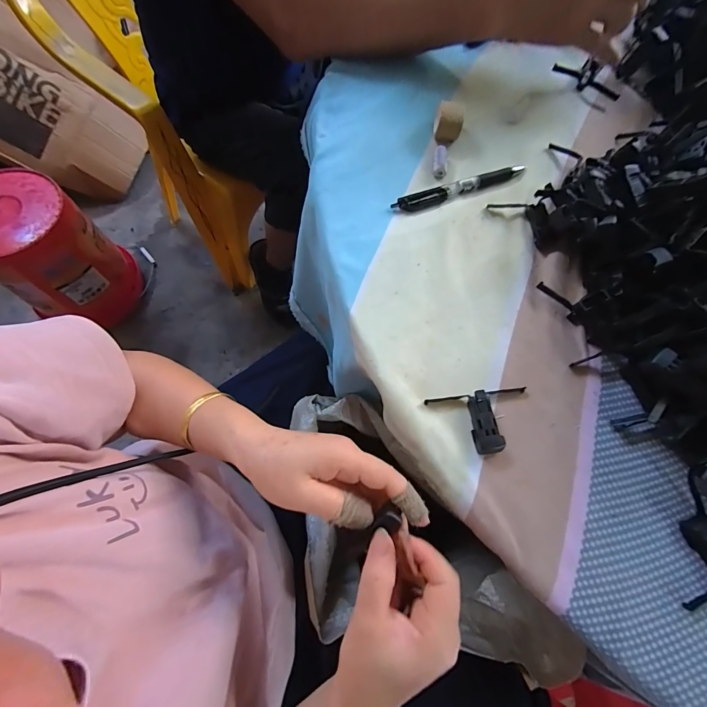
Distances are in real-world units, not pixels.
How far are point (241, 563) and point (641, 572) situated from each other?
1.004ft

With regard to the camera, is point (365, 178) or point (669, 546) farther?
point (365, 178)

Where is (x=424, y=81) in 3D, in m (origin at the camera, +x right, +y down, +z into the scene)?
(0.083, -0.317, 0.419)

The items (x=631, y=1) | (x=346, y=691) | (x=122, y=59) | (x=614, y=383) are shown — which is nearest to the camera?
(x=346, y=691)

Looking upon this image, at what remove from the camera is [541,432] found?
28.7cm

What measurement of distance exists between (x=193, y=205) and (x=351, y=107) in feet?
2.362

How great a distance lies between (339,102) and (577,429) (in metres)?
0.411

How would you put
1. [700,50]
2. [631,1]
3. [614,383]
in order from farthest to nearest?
1. [700,50]
2. [631,1]
3. [614,383]

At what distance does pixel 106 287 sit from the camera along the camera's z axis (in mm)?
1067

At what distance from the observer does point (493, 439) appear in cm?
27.4

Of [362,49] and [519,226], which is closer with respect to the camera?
[519,226]

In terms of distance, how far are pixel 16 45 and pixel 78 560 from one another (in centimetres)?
173.4

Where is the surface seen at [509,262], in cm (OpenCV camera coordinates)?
(14.8, -8.6, 33.9)

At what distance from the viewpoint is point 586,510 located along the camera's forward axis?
0.270 m

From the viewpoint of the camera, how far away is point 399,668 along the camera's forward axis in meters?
0.208

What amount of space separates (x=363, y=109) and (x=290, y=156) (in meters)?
0.268

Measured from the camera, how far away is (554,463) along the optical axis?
279 millimetres

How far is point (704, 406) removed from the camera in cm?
25.0

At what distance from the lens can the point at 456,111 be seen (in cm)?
36.3

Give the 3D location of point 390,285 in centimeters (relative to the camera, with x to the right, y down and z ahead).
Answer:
(3.4, -6.2, 32.7)

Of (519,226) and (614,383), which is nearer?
(614,383)

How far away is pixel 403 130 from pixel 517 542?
1.329 feet

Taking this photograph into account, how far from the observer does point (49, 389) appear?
0.237m
